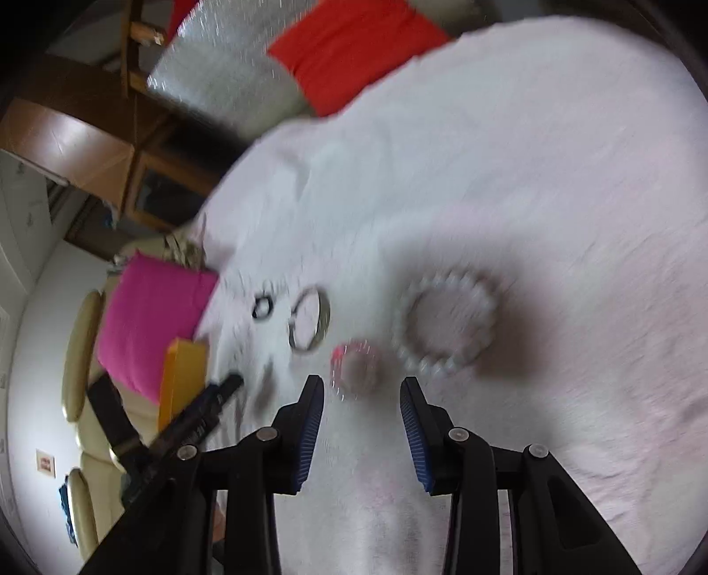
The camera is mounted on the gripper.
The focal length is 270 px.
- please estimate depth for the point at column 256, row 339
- Around 31.9 cm
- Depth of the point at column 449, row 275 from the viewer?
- Around 15.9 cm
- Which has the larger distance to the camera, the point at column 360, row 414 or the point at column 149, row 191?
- The point at column 149, row 191
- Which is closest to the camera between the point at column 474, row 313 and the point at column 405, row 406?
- The point at column 405, row 406
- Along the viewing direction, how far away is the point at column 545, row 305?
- Around 11.6 cm
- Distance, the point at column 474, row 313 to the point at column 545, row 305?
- Around 4.1 cm
